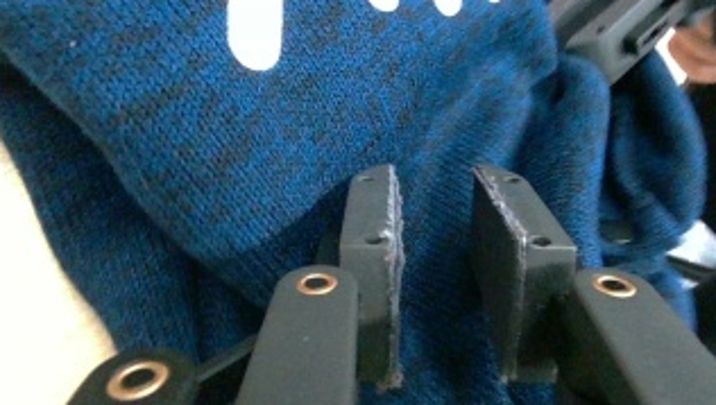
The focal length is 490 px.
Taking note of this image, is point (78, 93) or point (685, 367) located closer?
point (685, 367)

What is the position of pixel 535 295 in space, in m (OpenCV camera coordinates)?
(0.029, 0.015, 0.078)

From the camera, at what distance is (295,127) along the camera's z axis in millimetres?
122

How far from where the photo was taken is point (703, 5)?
16.1cm

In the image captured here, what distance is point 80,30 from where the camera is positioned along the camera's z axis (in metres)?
0.095

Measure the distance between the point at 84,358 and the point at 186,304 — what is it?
0.029m

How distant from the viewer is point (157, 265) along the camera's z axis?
11.6 cm

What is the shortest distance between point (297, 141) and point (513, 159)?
2.65 inches

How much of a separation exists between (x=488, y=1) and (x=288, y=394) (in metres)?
0.145

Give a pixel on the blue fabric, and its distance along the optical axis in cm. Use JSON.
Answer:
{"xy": [195, 132], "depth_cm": 10.6}

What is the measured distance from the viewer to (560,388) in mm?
77

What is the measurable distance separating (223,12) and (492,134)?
8.3cm

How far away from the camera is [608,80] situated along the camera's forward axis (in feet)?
0.548

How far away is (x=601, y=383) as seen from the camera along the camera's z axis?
59mm

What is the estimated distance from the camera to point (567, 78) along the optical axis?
0.161 metres

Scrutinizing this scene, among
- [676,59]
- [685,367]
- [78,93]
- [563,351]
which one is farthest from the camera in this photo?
[676,59]

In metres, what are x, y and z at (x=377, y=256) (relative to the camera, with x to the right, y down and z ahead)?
(0.003, 0.009, 0.079)

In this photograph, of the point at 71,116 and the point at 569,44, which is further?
the point at 569,44
